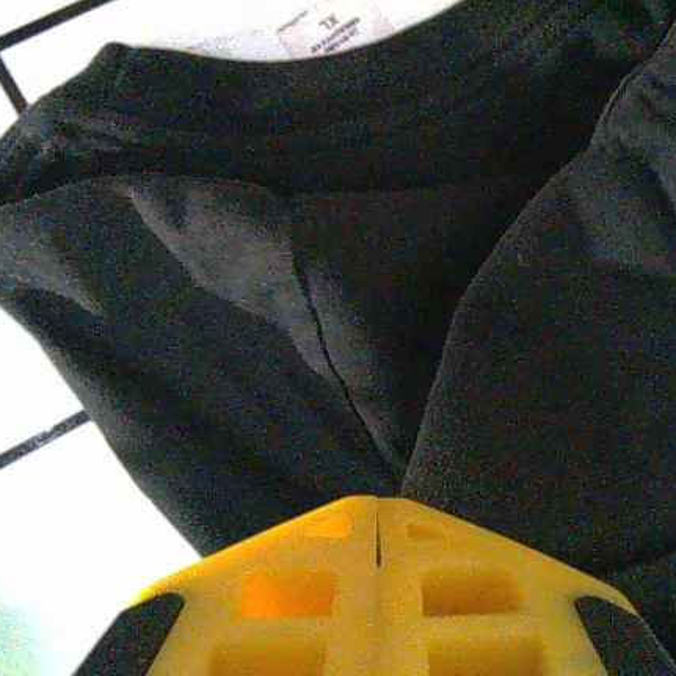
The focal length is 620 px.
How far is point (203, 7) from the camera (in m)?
0.174
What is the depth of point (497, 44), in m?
0.187
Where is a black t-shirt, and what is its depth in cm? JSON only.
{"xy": [515, 267], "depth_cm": 16.3}
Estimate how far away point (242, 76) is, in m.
0.174
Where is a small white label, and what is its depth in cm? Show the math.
Location: (347, 21)
Opposite edges: (294, 57), (375, 5)
Apparent size = √((375 - 294)² + (57 - 5)²) = 96 px
Real size ≈ 2.9 cm
Distance from the camera = focal length · real size / apparent size = 620 · 2.9 / 96 = 18.7 cm
